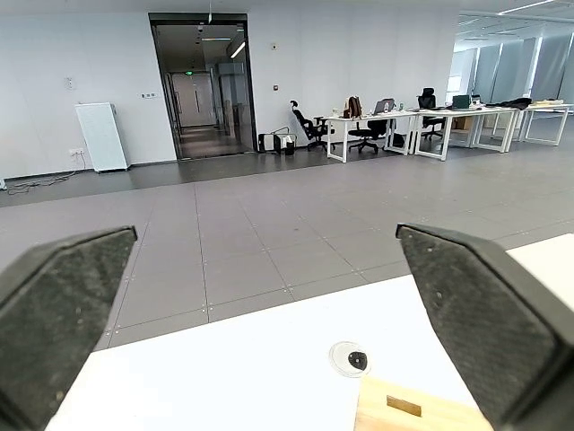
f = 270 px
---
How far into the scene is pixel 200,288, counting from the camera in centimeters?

173.7 cm

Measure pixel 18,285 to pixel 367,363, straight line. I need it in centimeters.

43.4 cm

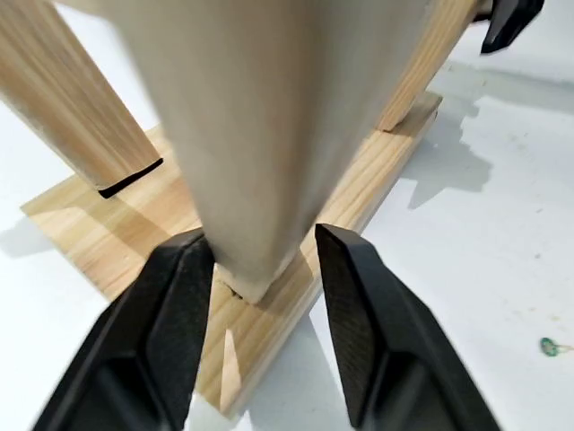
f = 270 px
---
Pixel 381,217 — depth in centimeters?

18.4 cm

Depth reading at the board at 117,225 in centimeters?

15.2 cm

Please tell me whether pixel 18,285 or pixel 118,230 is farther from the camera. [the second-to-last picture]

pixel 118,230

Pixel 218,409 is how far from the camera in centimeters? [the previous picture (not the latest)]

34.8 cm

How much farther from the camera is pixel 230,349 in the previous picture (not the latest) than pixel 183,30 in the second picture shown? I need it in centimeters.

39.6 cm

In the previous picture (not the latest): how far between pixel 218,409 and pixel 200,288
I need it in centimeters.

147.1 cm

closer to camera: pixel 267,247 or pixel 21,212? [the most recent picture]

pixel 267,247

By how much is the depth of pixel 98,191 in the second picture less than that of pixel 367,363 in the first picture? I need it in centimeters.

23.5 cm

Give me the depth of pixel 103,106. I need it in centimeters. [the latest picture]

14.0 cm

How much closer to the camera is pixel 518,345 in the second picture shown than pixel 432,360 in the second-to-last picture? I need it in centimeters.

26.5 cm

